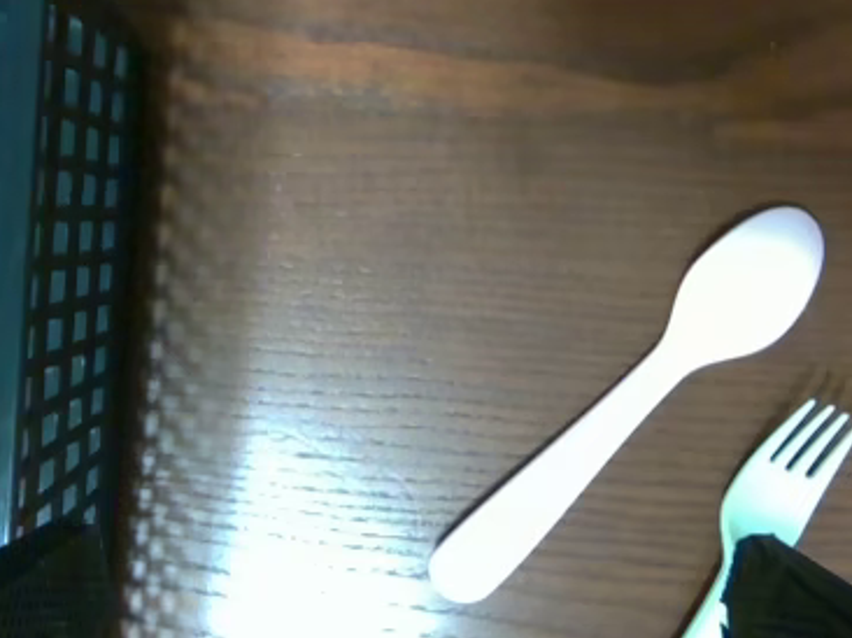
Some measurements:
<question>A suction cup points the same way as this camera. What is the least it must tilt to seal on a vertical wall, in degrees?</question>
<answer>83</answer>
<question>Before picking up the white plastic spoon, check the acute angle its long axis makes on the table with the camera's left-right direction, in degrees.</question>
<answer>47</answer>
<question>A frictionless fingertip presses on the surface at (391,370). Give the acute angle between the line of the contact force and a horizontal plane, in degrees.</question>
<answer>90</answer>
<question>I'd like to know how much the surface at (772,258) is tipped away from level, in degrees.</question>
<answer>4</answer>
